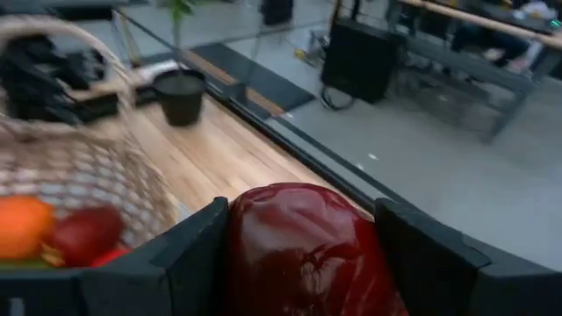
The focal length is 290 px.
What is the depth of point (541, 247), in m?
1.664
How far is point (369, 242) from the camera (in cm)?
9.0
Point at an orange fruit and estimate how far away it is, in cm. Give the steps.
Location: (26, 213)
Edge pixels: (27, 196), (27, 257)
Apparent size = 257 − 196 = 61 px
Physical size ≈ 7.5 cm
Distance = focal length × physical size ÷ apparent size = 290 × 7.5 ÷ 61 = 35.7 cm
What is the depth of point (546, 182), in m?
2.156
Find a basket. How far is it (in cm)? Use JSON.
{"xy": [81, 170], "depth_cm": 37.5}
